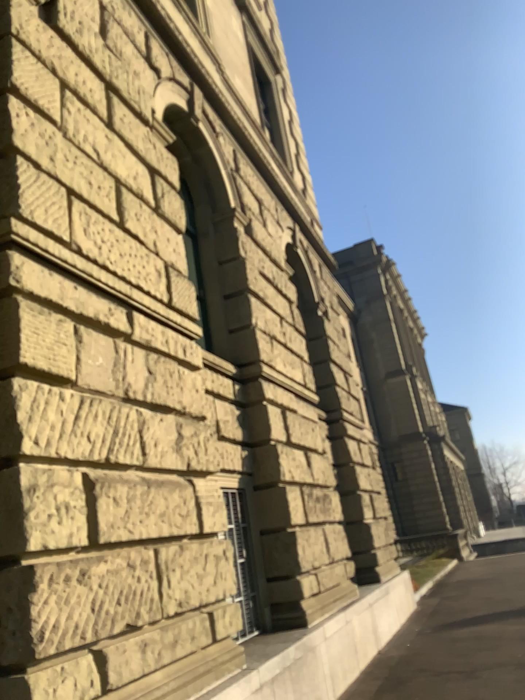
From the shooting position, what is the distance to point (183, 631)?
13.2ft

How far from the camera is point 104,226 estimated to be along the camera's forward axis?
15.0 ft

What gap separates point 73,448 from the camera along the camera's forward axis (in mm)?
3502

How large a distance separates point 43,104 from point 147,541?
10.8 ft

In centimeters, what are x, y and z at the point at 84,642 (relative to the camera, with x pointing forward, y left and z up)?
(312, 96, -163)

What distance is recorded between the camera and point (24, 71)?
4.17 m

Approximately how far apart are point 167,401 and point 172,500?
0.80 meters

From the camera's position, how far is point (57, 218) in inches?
157

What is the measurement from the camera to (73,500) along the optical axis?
3.37 meters

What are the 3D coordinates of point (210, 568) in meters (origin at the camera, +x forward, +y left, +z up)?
(4.69, 0.41, -1.85)

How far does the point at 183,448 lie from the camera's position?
476 centimetres

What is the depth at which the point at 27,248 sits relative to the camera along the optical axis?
3580 millimetres

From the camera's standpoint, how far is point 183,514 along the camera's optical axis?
4496 mm

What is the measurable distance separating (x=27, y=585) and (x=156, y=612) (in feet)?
3.62

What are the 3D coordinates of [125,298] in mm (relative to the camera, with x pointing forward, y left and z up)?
(4590, 1084, 357)
